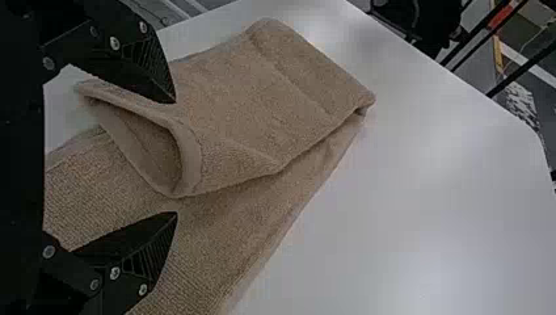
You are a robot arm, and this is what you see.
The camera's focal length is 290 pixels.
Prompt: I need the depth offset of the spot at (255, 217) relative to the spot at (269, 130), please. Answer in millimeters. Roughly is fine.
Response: -60 mm

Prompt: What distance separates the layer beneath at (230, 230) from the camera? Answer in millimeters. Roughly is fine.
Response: 214 mm

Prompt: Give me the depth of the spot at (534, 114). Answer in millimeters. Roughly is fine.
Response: 3080 mm

